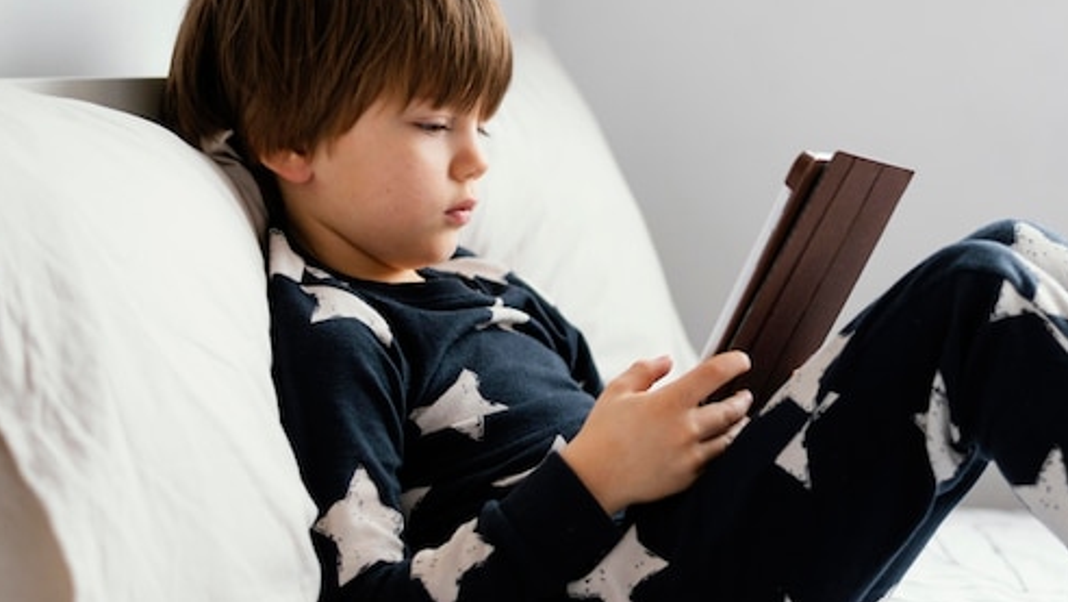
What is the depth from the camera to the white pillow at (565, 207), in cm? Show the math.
Edges: (518, 36), (680, 373)
Actual size across the line of sight ≈ 38.2 cm
Size in pixels = √((680 − 518)² + (373 − 36)²) = 374 px
Focal length ≈ 1670 px
Distance from the camera = focal length × actual size / size in pixels = 1670 × 38.2 / 374 = 170.6 cm
